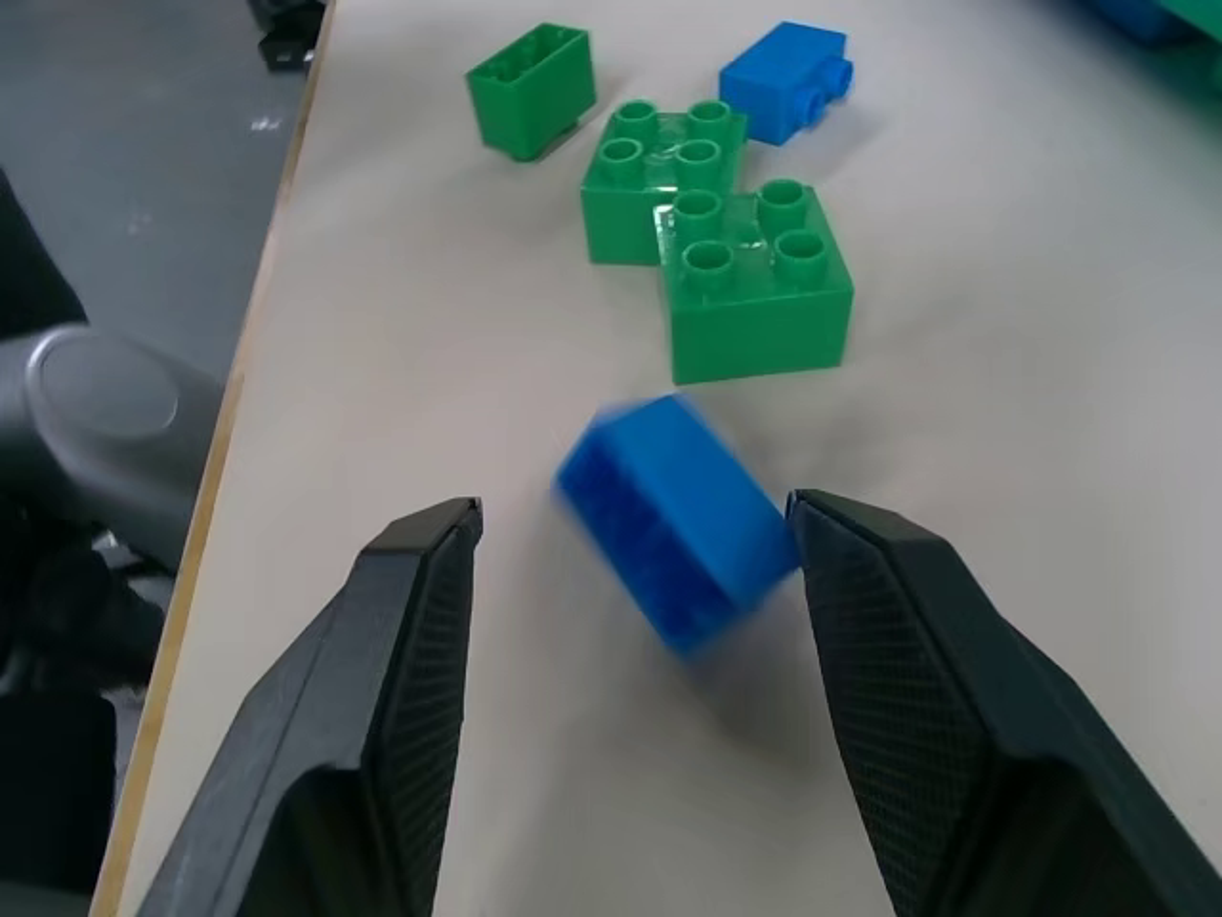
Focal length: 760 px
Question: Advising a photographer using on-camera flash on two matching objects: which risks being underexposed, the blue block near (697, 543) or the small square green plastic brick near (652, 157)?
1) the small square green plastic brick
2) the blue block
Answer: 1) the small square green plastic brick

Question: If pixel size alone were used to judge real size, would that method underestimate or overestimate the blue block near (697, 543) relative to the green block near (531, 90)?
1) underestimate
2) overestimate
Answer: 2) overestimate

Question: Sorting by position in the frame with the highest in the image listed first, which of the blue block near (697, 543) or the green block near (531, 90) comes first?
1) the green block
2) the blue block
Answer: 1) the green block

